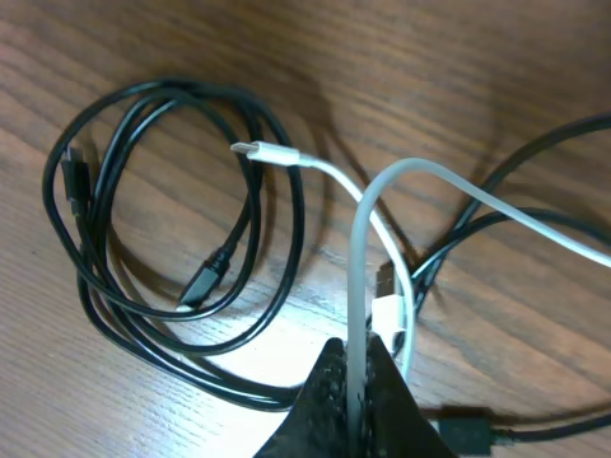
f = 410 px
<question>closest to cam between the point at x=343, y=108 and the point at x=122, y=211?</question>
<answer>the point at x=343, y=108</answer>
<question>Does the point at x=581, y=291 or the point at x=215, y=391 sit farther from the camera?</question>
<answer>the point at x=215, y=391</answer>
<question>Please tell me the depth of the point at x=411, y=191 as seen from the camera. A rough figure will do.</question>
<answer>approx. 17 cm</answer>
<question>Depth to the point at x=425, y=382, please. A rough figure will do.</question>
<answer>approx. 18 cm</answer>
